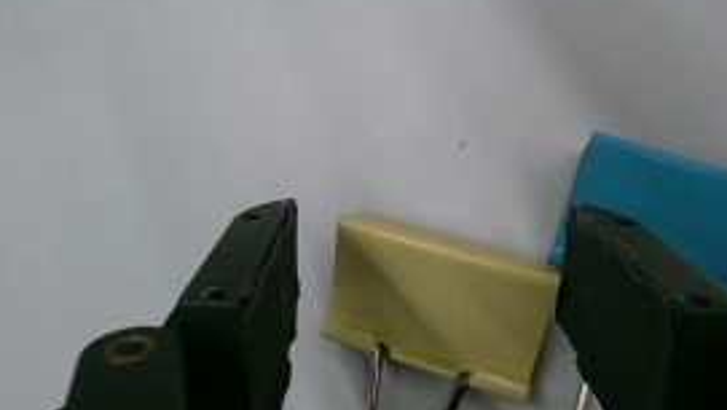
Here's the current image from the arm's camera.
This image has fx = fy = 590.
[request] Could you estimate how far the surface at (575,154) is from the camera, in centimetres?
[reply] 12.9
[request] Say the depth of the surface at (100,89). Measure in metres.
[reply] 0.161
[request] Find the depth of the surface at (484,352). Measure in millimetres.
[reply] 96
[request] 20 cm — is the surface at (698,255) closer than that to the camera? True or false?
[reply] true
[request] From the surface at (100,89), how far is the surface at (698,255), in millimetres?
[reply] 150
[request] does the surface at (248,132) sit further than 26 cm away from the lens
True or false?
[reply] false
